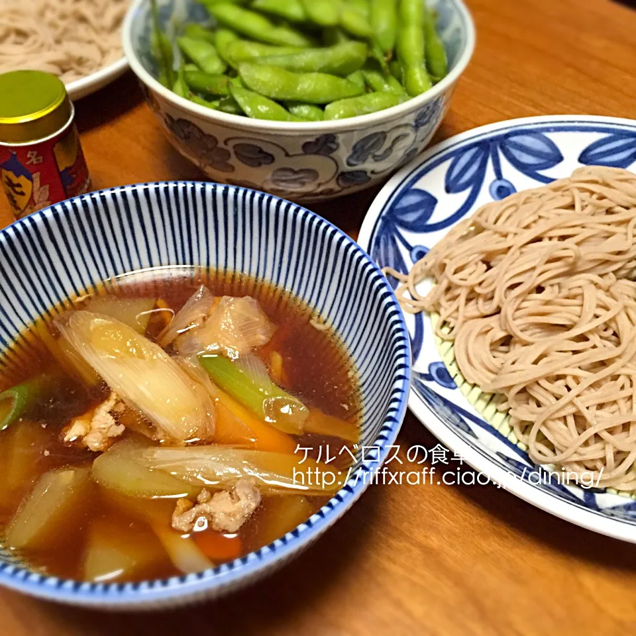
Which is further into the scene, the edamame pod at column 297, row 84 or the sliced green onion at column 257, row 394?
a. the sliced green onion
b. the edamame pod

b. the edamame pod

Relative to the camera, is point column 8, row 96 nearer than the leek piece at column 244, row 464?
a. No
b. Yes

a. No

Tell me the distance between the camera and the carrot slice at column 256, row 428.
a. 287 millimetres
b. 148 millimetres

a. 287 millimetres

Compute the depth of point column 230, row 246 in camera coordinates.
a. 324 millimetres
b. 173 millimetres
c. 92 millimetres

a. 324 millimetres

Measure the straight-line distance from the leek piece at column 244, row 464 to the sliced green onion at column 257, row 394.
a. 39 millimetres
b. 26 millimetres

b. 26 millimetres

